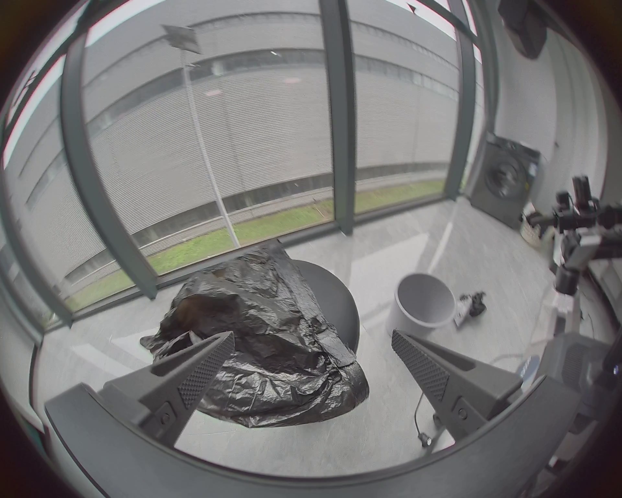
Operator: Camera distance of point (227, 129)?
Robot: ~68.5 cm.
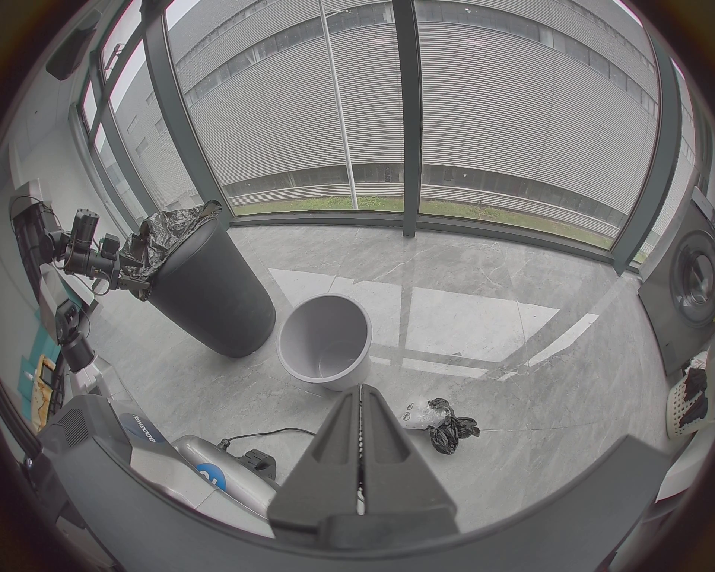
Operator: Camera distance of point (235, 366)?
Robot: ~64.7 cm.
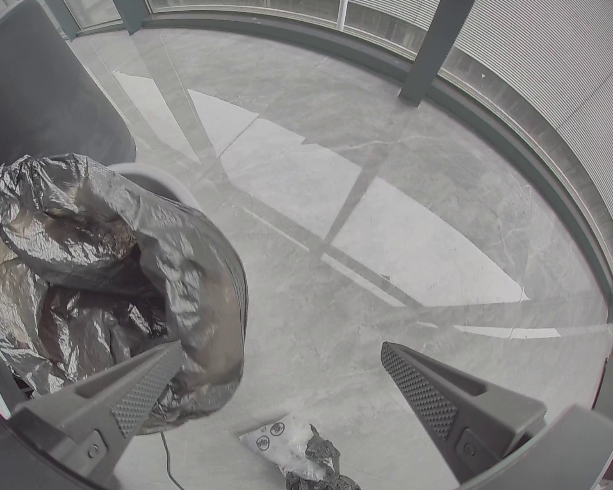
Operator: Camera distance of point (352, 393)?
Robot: ~33.1 cm.
